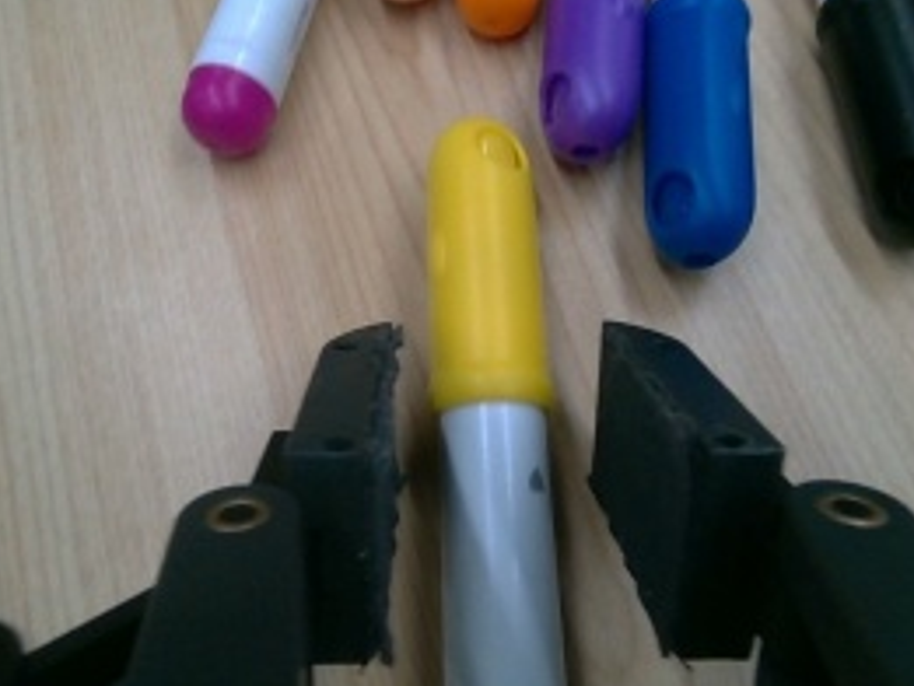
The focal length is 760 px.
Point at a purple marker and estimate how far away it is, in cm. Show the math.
Pixel: (586, 92)
Edge pixels: (547, 35), (641, 40)
Span in pixels = sqrt((641 - 547)**2 + (40 - 35)**2) = 94 px
Real span ~ 1.5 cm
Distance from the camera = focal length * real span / span in pixels = 760 * 1.5 / 94 = 12.1 cm
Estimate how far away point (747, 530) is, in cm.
6.9
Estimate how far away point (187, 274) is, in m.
0.123
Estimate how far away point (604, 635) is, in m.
0.103
